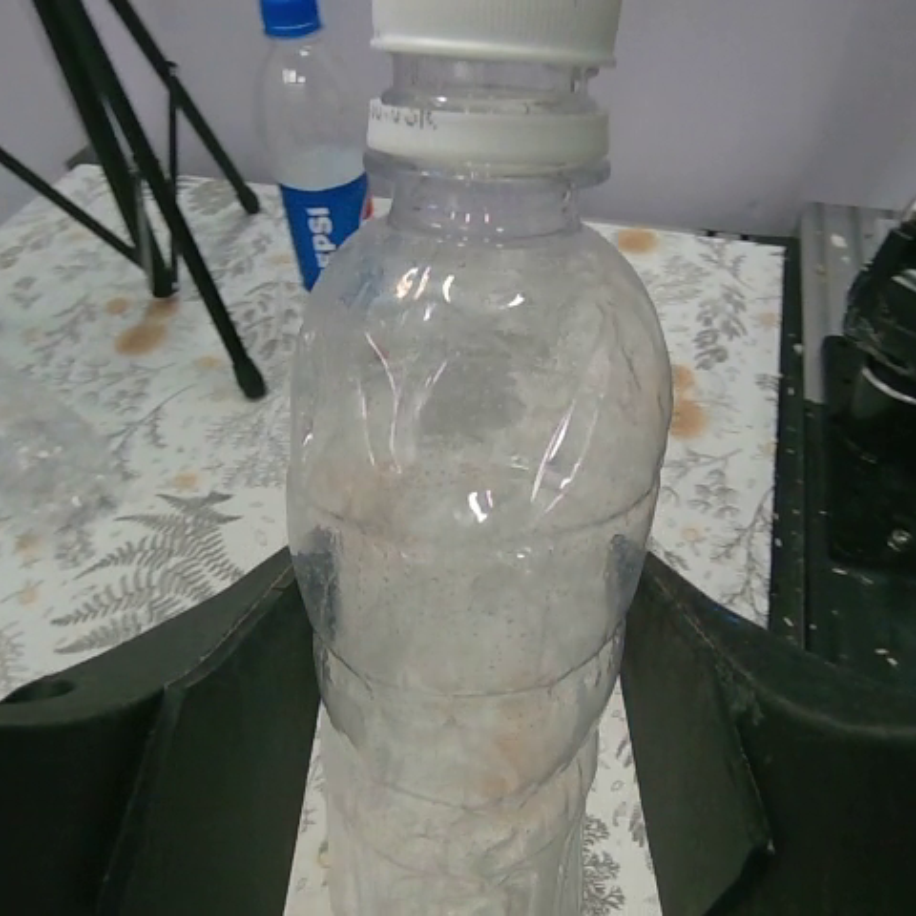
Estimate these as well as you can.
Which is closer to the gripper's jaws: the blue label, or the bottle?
The bottle
